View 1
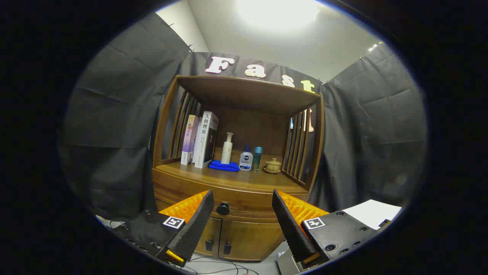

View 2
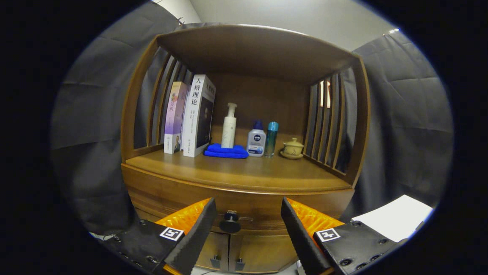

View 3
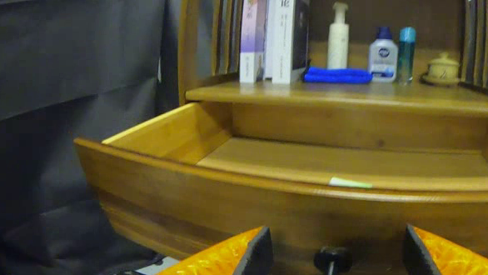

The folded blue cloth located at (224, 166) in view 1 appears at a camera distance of 54 centimeters.
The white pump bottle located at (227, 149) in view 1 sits 60 centimeters from the camera.
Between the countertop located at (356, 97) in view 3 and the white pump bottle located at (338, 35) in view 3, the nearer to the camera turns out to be the countertop.
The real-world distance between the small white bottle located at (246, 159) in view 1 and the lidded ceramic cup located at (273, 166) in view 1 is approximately 14 centimeters.
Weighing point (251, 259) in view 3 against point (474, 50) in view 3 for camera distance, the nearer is point (251, 259) in view 3.
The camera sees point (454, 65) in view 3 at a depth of 44 centimeters.
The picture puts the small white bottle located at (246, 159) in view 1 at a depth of 59 centimeters.
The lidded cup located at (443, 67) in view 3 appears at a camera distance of 45 centimeters.
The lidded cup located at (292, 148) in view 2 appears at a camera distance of 48 centimeters.
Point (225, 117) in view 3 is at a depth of 52 centimeters.
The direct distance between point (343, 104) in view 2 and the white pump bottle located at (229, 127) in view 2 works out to 37 centimeters.
